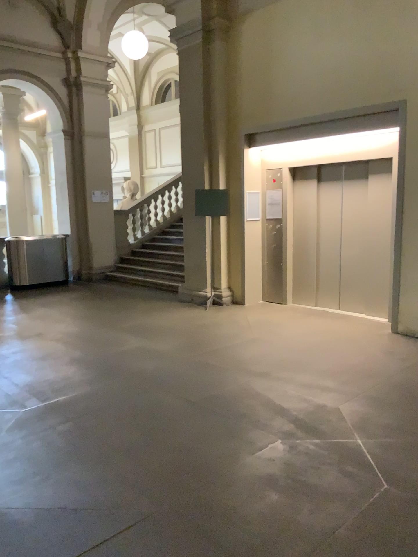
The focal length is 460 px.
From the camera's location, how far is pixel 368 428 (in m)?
3.17

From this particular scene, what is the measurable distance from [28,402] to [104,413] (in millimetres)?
679

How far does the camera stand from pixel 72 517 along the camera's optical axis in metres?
2.32

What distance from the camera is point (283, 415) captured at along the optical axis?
3396mm

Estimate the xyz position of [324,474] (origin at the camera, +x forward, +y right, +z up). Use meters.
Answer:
(2.65, 0.67, -1.16)

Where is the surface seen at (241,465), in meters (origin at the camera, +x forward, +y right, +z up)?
(2.75, 0.20, -1.15)

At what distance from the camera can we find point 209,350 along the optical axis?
495 cm

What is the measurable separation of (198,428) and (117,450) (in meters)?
0.58

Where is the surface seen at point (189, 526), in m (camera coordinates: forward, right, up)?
(2.25, -0.09, -1.23)

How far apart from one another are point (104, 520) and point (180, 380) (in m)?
1.85

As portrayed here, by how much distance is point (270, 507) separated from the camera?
7.81ft

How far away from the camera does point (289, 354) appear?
186 inches

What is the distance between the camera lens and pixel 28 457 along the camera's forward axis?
9.43 ft

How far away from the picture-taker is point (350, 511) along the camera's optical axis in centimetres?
233

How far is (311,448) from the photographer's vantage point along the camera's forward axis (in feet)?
9.64

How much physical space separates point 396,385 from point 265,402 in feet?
3.79
